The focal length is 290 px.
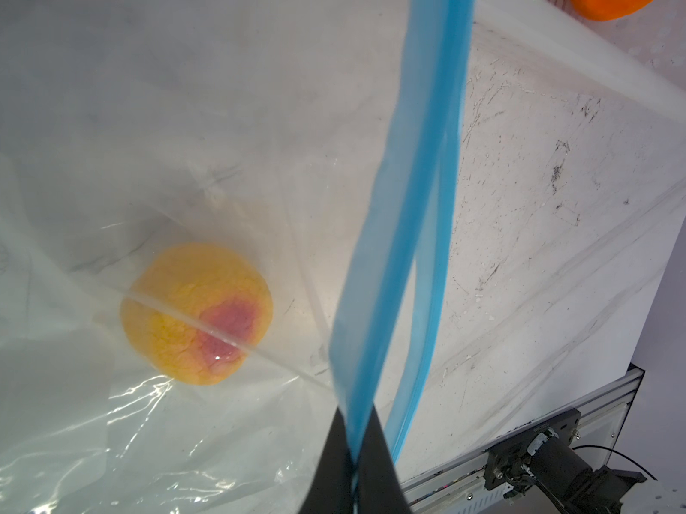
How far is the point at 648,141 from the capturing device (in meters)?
0.33

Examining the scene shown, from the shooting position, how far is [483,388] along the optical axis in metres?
0.34

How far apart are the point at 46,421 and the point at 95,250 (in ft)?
0.33

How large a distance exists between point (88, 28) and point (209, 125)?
57 millimetres

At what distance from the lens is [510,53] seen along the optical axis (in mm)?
218

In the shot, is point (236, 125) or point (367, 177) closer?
point (236, 125)

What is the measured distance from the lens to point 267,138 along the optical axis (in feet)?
0.57

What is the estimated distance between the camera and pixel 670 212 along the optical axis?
399mm

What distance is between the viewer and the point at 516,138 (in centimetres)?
24.6

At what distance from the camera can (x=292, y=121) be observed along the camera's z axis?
0.17m

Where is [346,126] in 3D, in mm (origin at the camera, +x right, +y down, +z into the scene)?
(3, -80, 188)

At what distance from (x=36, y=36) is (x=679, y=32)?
1.742 feet

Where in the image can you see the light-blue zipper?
(407, 223)

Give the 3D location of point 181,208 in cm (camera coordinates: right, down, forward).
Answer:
(-9.0, -2.6, 16.7)

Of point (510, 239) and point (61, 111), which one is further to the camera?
point (510, 239)

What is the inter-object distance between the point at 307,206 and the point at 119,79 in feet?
0.36

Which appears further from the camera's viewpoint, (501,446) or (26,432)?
(501,446)

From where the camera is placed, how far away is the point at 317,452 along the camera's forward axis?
10.44 inches
